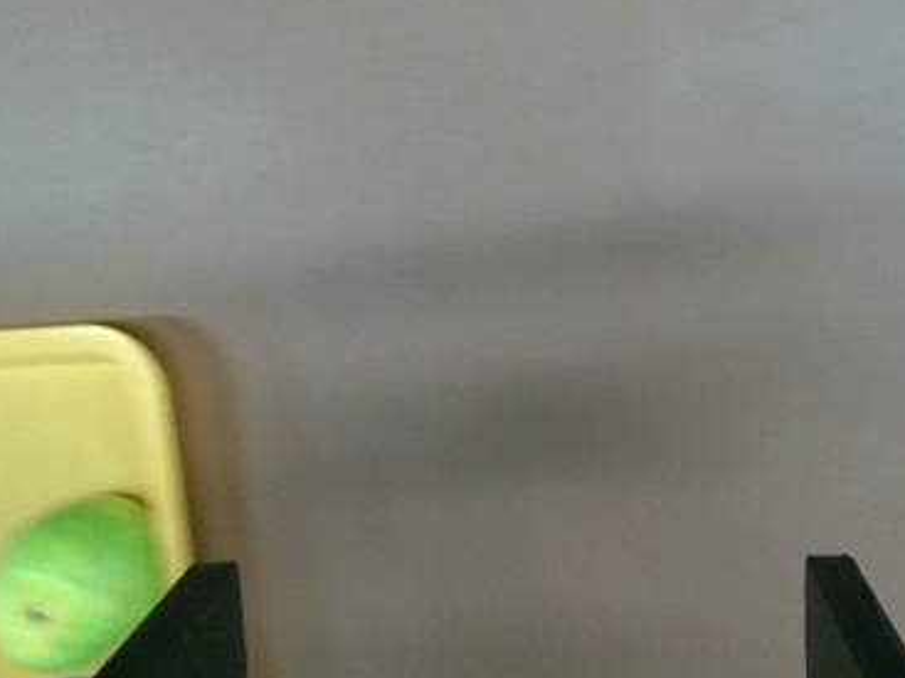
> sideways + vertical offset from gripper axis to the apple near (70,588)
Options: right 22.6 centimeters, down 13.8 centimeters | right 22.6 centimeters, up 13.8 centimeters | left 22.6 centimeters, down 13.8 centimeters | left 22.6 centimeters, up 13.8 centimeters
left 22.6 centimeters, down 13.8 centimeters
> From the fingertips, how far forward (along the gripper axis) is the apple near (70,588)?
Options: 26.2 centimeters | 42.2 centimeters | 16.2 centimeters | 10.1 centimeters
26.2 centimeters
